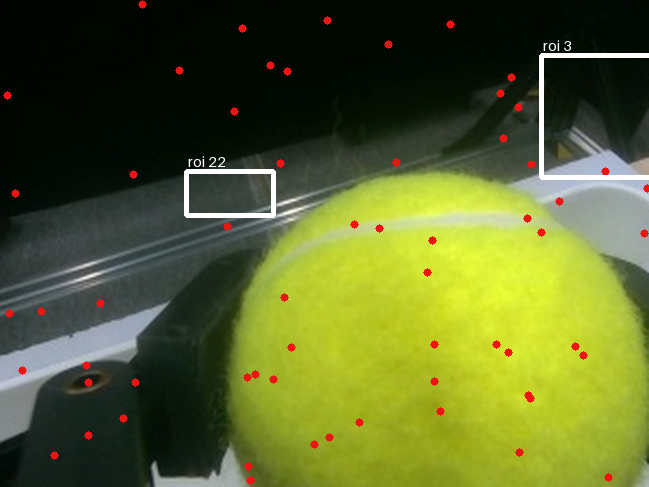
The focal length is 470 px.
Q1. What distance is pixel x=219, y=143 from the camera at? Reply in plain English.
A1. Approximately 45.3 inches.

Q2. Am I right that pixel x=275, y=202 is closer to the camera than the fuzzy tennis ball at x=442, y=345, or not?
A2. no

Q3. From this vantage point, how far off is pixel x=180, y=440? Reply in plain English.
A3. It's 2.8 inches away.

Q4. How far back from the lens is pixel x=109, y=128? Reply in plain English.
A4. 40.2 inches, roughly.

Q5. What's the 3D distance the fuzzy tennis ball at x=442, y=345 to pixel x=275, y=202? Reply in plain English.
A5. They're about 47.7 inches apart.

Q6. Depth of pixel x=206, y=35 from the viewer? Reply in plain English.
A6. Roughly 36.6 inches.

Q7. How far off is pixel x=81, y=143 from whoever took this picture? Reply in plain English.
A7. It's 40.4 inches away.

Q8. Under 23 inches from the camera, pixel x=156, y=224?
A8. no

